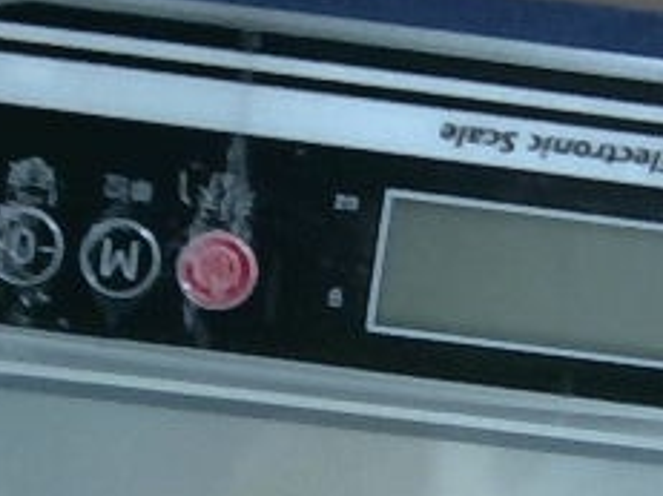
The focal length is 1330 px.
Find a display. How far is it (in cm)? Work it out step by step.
Location: (483, 273)
Edge pixels: (547, 350), (564, 214)
Apparent size = sqrt((564 - 547)**2 + (350 - 214)**2) = 137 px
Physical size ~ 2.1 cm
Depth = focal length * physical size / apparent size = 1330 * 2.1 / 137 = 20.4 cm
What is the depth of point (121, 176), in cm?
19.7
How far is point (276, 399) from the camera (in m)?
0.187
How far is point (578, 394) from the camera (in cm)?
20.3
